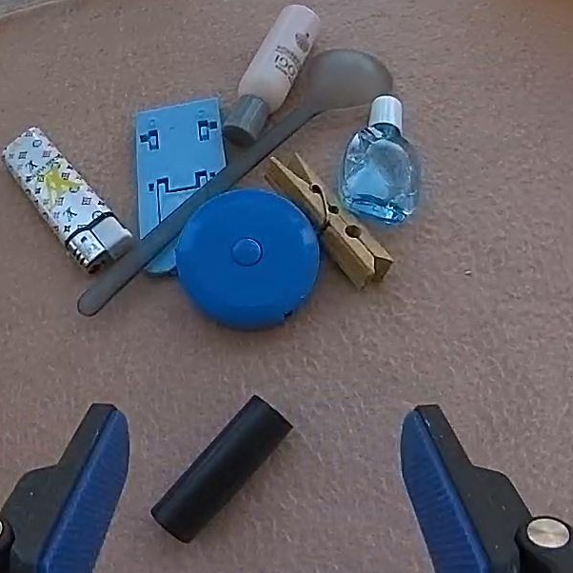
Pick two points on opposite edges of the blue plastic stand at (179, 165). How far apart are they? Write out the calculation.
Actual size ≈ 3.7 cm
Endpoints: (135, 168), (225, 163)
Apparent size = sqrt((225 - 135)^2 + (168 - 163)^2) = 90 px
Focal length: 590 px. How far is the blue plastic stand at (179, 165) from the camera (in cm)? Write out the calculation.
Distance from the camera = focal length * actual size / apparent size = 590 * 3.7 / 90 = 24.3 cm
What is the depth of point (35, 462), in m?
0.195
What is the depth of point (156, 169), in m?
0.235
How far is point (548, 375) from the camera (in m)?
0.185
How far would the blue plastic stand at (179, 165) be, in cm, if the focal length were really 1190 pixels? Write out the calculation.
Distance from the camera = focal length * actual size / apparent size = 1190 * 3.7 / 90 = 48.9 cm
